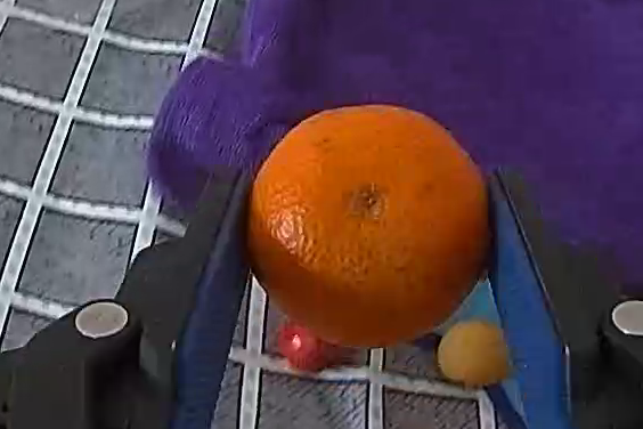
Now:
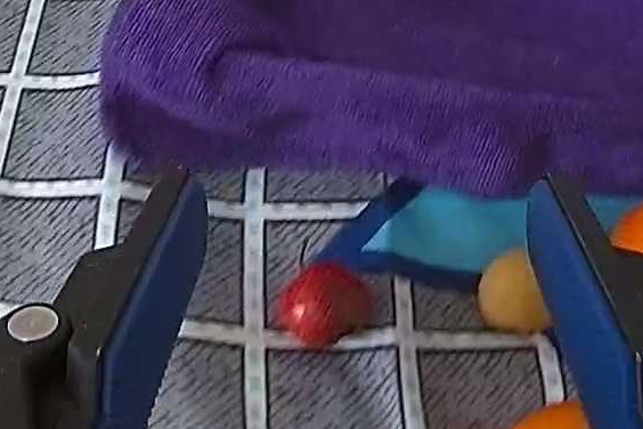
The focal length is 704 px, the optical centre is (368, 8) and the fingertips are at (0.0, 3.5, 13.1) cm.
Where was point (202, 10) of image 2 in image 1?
[249, 84]
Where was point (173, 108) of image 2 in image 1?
[215, 162]
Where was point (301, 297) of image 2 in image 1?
[299, 332]
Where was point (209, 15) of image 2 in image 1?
[254, 89]
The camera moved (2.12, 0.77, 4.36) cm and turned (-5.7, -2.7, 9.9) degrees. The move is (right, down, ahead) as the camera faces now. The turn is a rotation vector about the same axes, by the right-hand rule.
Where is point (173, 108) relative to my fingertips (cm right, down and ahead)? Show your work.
In image 1: (215, 162)
Lens distortion: small
Corrected for the turn = (215, 162) rotated by (5.7, 2.7, -9.9) degrees = (274, 110)
Parallax in x = 274 - 173 = 101 px
Pixels from centre = 274 - 368 = -94 px
Depth = (focal length * move right - pixels from centre * move ahead) / parallax = (704 * 2.12 - (-94) * 4.36) / 101 = (1492.48 - (-409.84)) / 101 = 1902.32 / 101 = 18.8 cm
Right of the camera: about -5.4 cm
Down from the camera: about 2.8 cm
From the fingertips = (right, down, depth) - fingertips = (-5.4, 2.8, 18.8) - (0.0, 3.5, 13.1) = (-5.4, -0.7, 5.7) cm
Between the fingers? no
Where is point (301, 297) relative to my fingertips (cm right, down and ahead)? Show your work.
In image 1: (299, 332)
Lens distortion: significant, but it mostly cancels in the depth
Corrected for the turn = (299, 332) rotated by (5.7, 2.7, -9.9) degrees = (383, 254)
Parallax in x = 383 - 301 = 82 px
Pixels from centre = 383 - 368 = 15 px
Depth = (focal length * move right - pixels from centre * move ahead) / parallax = (704 * 2.12 - 15 * 4.36) / 82 = (1492.48 - 65.4) / 82 = 1427.08 / 82 = 17.4 cm
Right of the camera: about -1.8 cm
Down from the camera: about 7.6 cm
From the fingertips = (right, down, depth) - fingertips = (-1.8, 7.6, 17.4) - (0.0, 3.5, 13.1) = (-1.8, 4.1, 4.3) cm
Between the fingers? no
